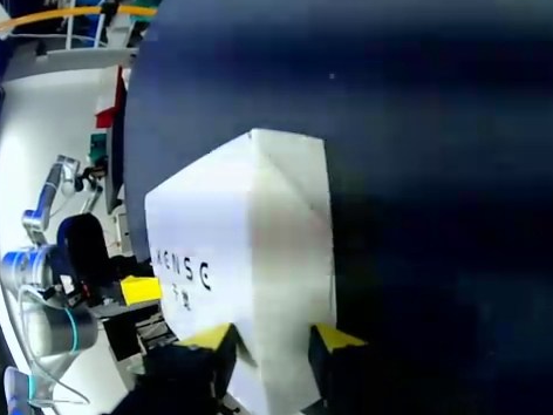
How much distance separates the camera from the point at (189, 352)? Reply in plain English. The depth of the point at (189, 352) is 75 mm.
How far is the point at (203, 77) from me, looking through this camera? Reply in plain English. The distance between the camera and the point at (203, 77) comes out to 211 mm.
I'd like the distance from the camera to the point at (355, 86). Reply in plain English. From the lens, the point at (355, 86) is about 100 mm away.
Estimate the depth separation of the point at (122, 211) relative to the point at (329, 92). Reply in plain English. The depth gap between the point at (329, 92) and the farther point at (122, 211) is 2275 mm.
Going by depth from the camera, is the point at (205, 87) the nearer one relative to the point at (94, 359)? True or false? true
